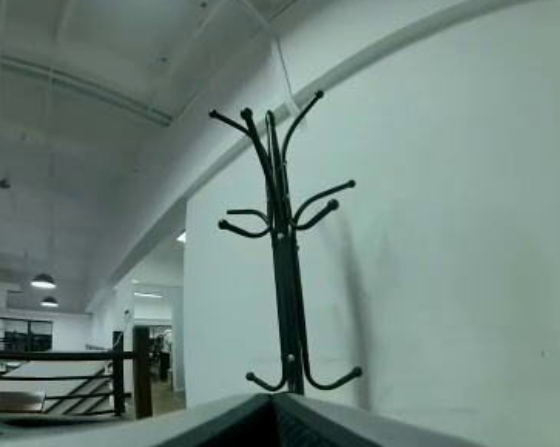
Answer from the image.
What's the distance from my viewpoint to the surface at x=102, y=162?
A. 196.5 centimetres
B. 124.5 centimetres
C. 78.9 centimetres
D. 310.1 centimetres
D
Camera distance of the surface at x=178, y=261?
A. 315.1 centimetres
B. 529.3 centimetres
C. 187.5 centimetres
B
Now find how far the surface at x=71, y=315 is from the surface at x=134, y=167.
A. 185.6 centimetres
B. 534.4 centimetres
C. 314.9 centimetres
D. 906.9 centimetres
B
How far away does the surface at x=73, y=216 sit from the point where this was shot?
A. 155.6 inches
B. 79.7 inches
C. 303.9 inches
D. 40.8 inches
A
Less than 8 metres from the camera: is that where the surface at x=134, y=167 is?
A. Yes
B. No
A
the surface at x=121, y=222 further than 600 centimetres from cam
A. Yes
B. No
B
